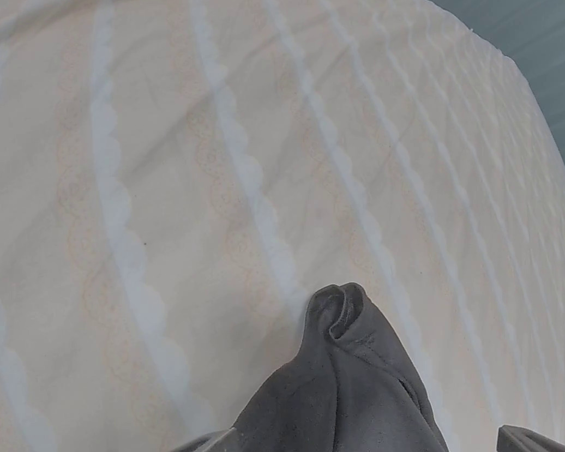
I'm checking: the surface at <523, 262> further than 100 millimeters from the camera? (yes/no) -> yes
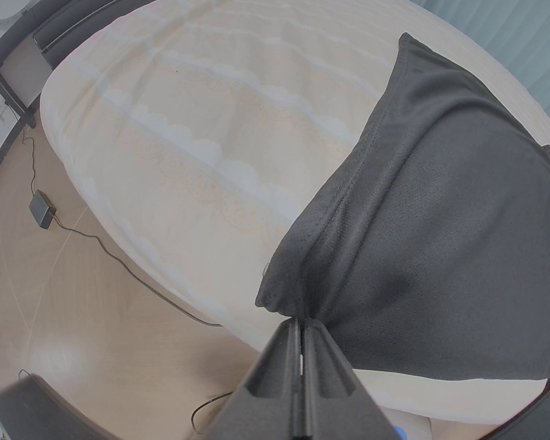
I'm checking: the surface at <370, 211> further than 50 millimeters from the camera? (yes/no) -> yes
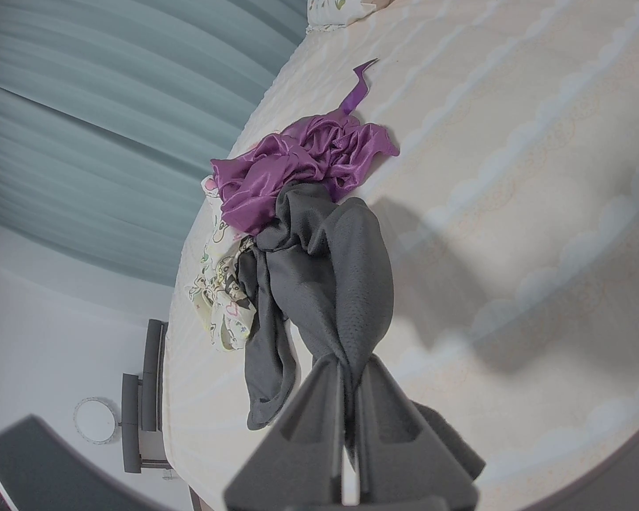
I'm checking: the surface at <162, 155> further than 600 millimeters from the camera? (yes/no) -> yes
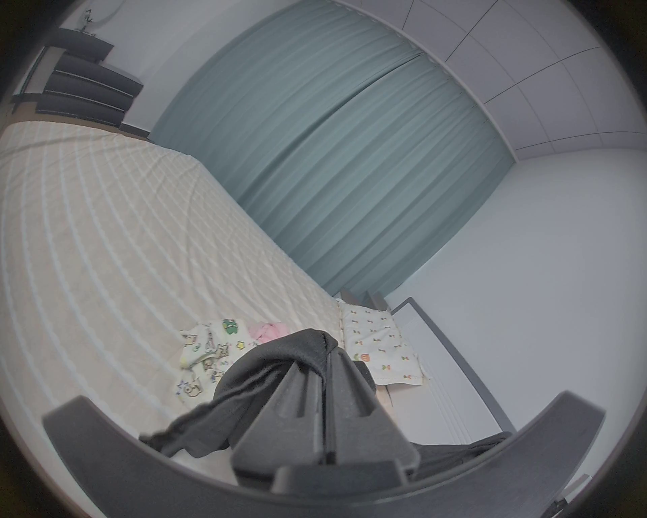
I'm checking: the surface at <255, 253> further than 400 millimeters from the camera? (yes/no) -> yes
